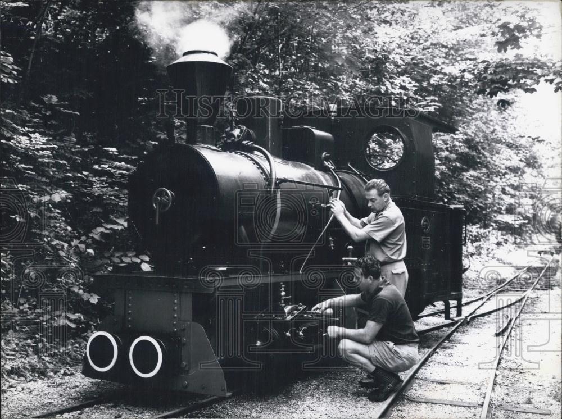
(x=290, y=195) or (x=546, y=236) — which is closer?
(x=290, y=195)

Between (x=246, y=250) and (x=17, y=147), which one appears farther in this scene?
(x=17, y=147)

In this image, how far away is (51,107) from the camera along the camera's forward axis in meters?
6.78

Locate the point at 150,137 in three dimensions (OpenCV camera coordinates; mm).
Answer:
(-1879, -1035, 7852)

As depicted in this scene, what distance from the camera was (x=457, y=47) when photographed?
13.6 m

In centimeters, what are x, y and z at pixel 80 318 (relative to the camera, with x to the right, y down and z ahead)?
(-221, 120, 597)

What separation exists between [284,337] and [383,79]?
7891mm

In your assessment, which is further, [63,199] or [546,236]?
[546,236]

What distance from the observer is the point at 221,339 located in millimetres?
4223

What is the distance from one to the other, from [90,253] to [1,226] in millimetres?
960

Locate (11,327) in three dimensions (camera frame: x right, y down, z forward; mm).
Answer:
(-2683, 1178, 5414)

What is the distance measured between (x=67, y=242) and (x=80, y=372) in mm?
1585

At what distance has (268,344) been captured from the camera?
4.58 m

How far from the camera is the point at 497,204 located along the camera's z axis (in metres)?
17.1

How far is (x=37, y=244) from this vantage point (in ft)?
18.8

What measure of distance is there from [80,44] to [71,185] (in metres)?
2.18

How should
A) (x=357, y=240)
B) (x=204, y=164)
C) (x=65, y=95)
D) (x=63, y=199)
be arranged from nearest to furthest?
(x=204, y=164), (x=357, y=240), (x=63, y=199), (x=65, y=95)

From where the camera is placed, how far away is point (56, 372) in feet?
17.2

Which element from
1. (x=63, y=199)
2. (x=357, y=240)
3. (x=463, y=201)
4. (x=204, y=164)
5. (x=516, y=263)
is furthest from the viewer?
(x=516, y=263)

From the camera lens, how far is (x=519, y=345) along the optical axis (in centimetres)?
718

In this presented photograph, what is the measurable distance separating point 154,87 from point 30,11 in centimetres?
180

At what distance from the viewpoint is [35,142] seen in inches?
224

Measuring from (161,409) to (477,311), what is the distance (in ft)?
24.5
